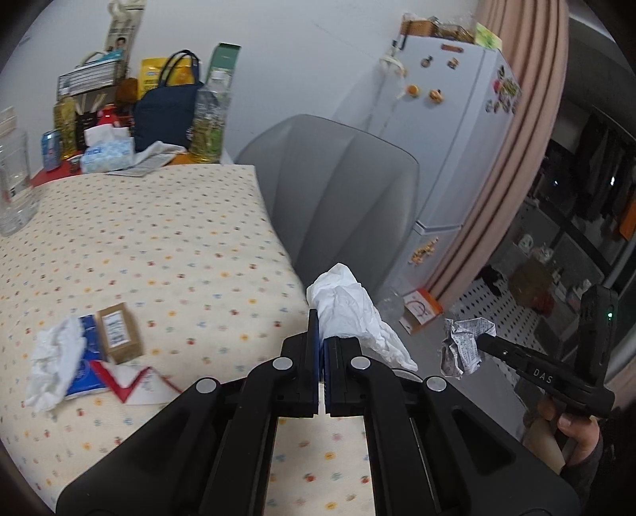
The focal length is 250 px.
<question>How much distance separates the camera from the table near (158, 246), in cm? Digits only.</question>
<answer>27.3</answer>
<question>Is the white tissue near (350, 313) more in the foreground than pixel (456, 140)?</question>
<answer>Yes.</answer>
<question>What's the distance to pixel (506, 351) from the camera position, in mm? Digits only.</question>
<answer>173</answer>
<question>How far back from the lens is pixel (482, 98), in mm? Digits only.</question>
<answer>610</answer>
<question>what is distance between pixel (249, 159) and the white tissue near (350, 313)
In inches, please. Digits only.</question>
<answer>22.2</answer>
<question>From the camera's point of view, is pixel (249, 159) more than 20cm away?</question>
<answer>Yes.</answer>
